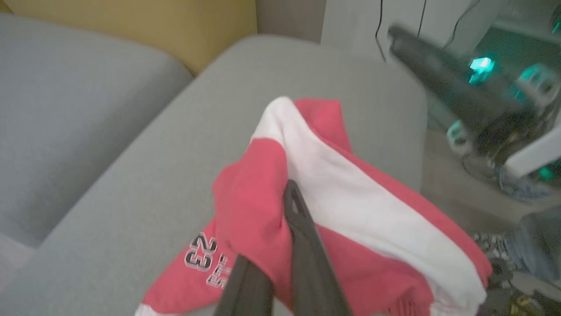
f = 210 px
i need the depth for the spot at column 116, row 163
[cm] Number only.

38

Am I right that the spot at column 409, row 101 is closer to the camera than the spot at column 189, row 272, or not?

No.

What is the direct line distance between the spot at column 225, row 66 and the spot at column 409, row 101 (cm)? Number only.

44

Depth of the spot at column 75, row 93 from the viewer (cm)? Number only.

49

